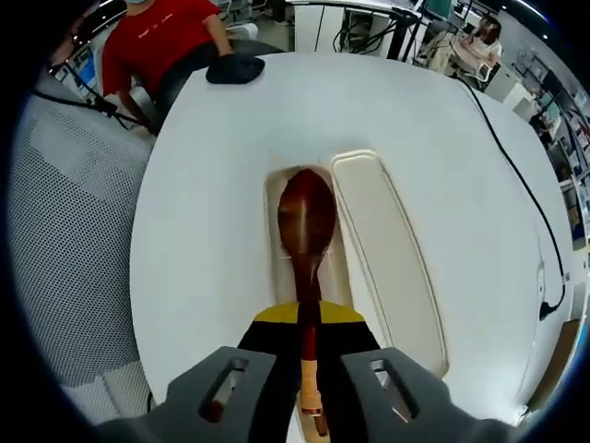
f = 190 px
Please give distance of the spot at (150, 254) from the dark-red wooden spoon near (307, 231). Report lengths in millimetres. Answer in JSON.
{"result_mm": 155}

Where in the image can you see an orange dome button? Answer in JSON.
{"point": null}

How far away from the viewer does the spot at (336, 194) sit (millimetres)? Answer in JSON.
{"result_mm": 161}

